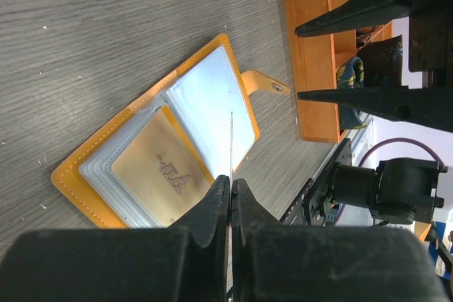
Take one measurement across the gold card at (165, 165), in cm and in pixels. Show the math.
Physical size ≈ 5.1 cm
Edges: (132, 194), (192, 144)
Apparent size = √((192 - 132)² + (194 - 144)²) = 78 px
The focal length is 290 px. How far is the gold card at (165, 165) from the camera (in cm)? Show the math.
Distance from the camera = focal length · physical size / apparent size = 290 · 5.1 / 78 = 19.0 cm
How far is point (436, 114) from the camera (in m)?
0.14
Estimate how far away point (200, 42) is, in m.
0.21
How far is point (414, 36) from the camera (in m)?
0.19
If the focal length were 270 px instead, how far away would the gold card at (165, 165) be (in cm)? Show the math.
Distance from the camera = focal length · physical size / apparent size = 270 · 5.1 / 78 = 17.7 cm
